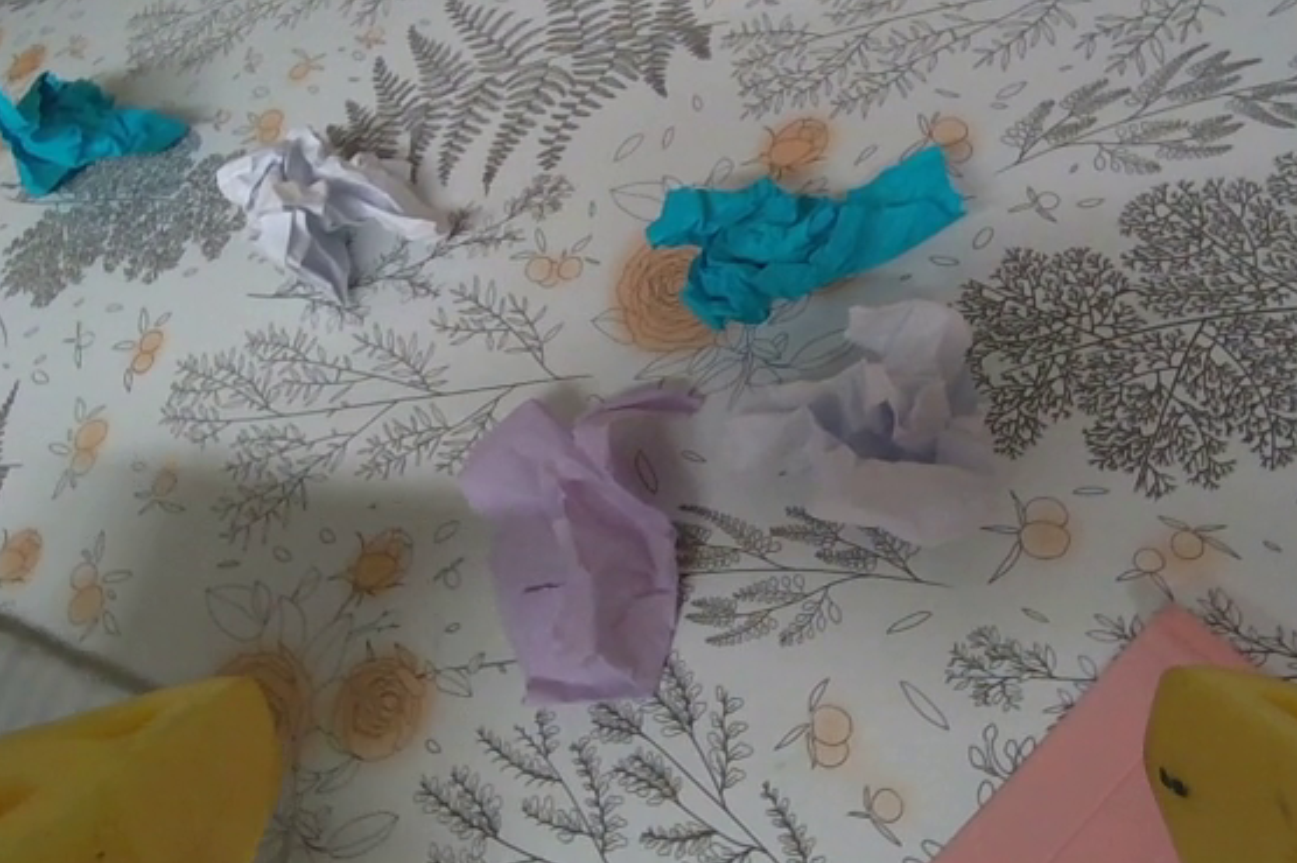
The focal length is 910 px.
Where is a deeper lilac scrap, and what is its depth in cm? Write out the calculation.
Position in the image: (577, 537)
Edges: (578, 418), (578, 700)
Span in the image = 700 - 418 = 282 px
Physical span ≈ 7.0 cm
Depth = focal length · physical span / span in the image = 910 · 7.0 / 282 = 22.6 cm
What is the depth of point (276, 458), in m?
0.285
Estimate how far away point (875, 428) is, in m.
0.202
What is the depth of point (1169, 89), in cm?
25.1
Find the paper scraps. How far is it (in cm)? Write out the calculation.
Position in the image: (796, 236)
Edges: (691, 260), (962, 215)
Span in the image = √((962 - 691)² + (260 - 215)²) = 275 px
Physical span ≈ 7.3 cm
Depth = focal length · physical span / span in the image = 910 · 7.3 / 275 = 24.2 cm
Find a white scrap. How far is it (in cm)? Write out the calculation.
Position in the image: (320, 213)
Edges: (259, 249), (374, 170)
Span in the image = √((374 - 259)² + (249 - 170)²) = 140 px
Physical span ≈ 4.4 cm
Depth = focal length · physical span / span in the image = 910 · 4.4 / 140 = 28.6 cm
